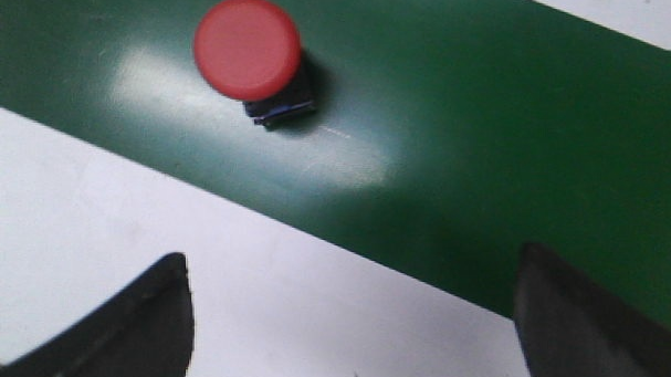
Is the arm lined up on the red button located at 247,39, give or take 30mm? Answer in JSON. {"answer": false}
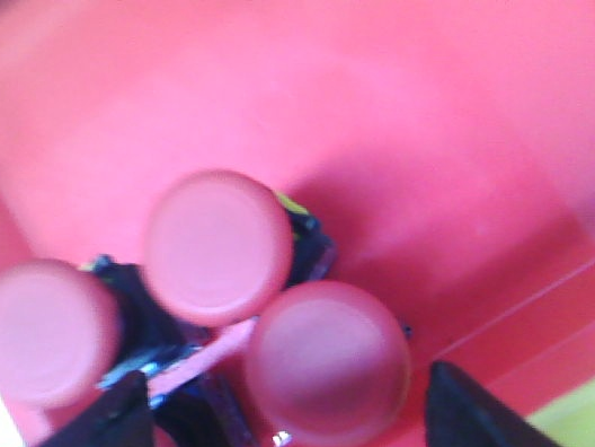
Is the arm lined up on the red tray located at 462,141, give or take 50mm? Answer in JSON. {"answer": false}
